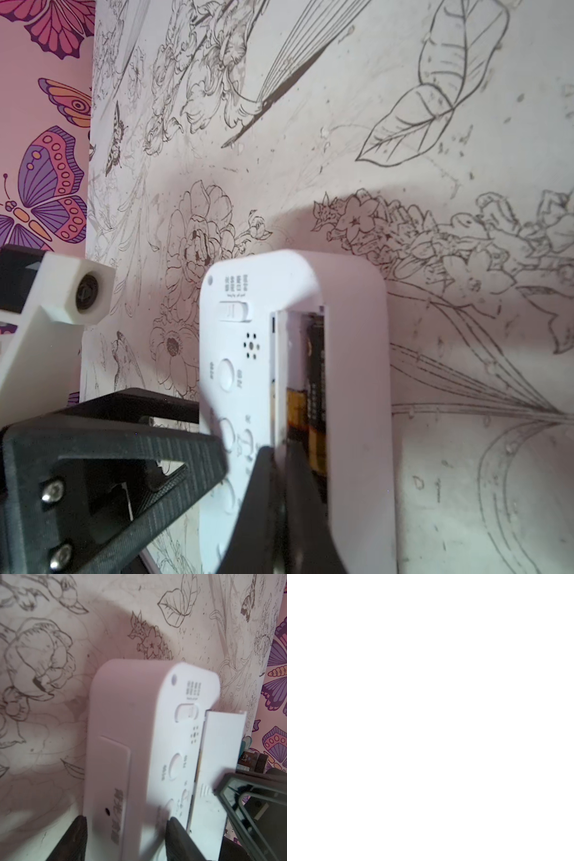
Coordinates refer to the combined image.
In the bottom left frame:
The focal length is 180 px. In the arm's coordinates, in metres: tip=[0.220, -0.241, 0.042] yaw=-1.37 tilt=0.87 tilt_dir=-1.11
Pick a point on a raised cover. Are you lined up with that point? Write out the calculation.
Raised cover: at (219, 746)
Going straight down, the gripper lands at: (127, 827)
Offset right in the image ~ 0.060 m
Offset up in the image ~ 0.031 m
Image right, in the arm's axes = (cos(yaw), sin(yaw)) = (cos(-1.37), sin(-1.37)) = (0.199, -0.980)
Image up, in the arm's axes = (-sin(yaw), cos(yaw)) = (0.980, 0.199)
Move = offset right * image right + offset up * image up = 0.060 * (0.199, -0.980) + 0.031 * (0.980, 0.199) = (0.042, -0.053) m
Target = tip + move = (0.220, -0.241) + (0.042, -0.053) = (0.262, -0.294) m
Length of the move = sqrt(0.042**2 + (-0.053)**2) = 0.068 m
Lined up (within 0.02 m)? 0.068 >= 0.02, so no
